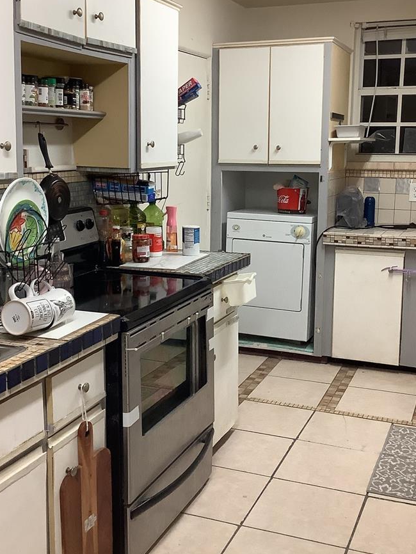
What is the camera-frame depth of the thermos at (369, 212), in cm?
484.0
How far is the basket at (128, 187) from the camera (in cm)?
331.2
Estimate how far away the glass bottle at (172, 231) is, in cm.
357.2
